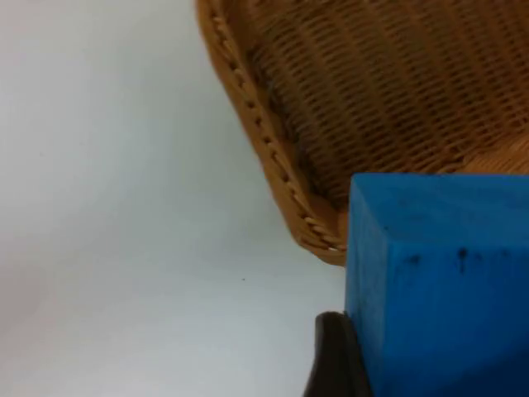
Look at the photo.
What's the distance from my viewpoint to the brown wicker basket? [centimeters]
33.0 centimeters
